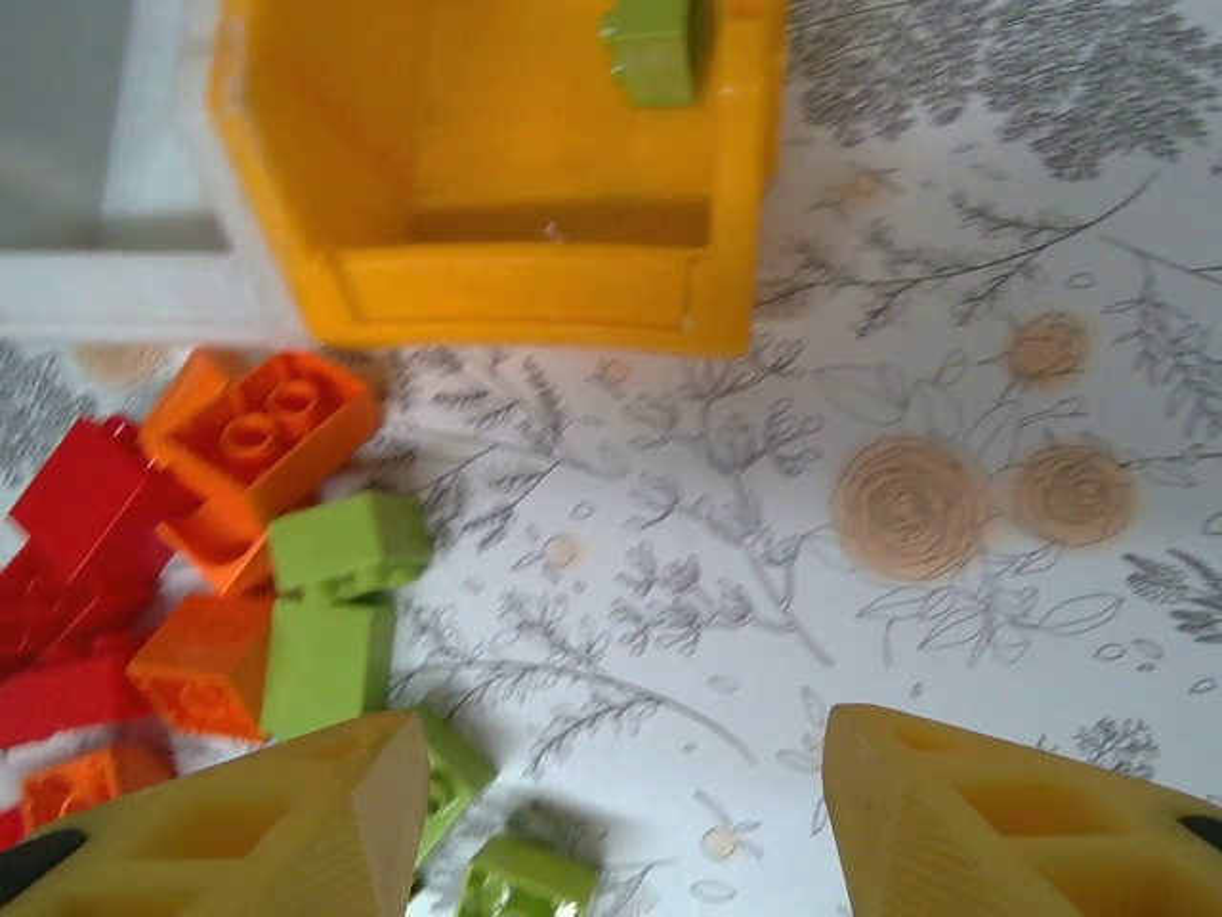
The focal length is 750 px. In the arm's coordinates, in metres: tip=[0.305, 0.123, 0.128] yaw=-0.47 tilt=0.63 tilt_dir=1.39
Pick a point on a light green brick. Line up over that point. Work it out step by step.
Light green brick: pixel (358, 545)
Where the gripper would land: (708, 654)
Gap right in the picture ≈ -0.087 m
Gap up in the picture ≈ 0.031 m
Picture right, in the arm's axes = (cos(yaw), sin(yaw)) = (cos(-0.47), sin(-0.47)) = (0.892, -0.453)
Picture up, in the arm's axes = (-sin(yaw), cos(yaw)) = (0.453, 0.892)
Move = gap right × picture right + gap up × picture up = -0.087 × (0.892, -0.453) + 0.031 × (0.453, 0.892) = (-0.064, 0.067) m
New position = tip + move = (0.305, 0.123) + (-0.064, 0.067) = (0.241, 0.190) m
Distance to move = √((-0.064)² + 0.067²) = 0.093 m
Lined up before moving (within 0.02 m)? 0.093 ≥ 0.02, so no
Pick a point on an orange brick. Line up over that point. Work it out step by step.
Orange brick: pixel (201, 669)
Where the gripper would land: (708, 654)
Gap right in the picture ≈ -0.134 m
Gap up in the picture ≈ -0.001 m
Picture right, in the arm's axes = (cos(yaw), sin(yaw)) = (cos(-0.47), sin(-0.47)) = (0.892, -0.453)
Picture up, in the arm's axes = (-sin(yaw), cos(yaw)) = (0.453, 0.892)
Move = gap right × picture right + gap up × picture up = -0.134 × (0.892, -0.453) + (-0.001) × (0.453, 0.892) = (-0.120, 0.060) m
New position = tip + move = (0.305, 0.123) + (-0.120, 0.060) = (0.185, 0.183) m
Distance to move = √((-0.120)² + 0.060²) = 0.134 m
Lined up before moving (within 0.02 m)? 0.134 ≥ 0.02, so no
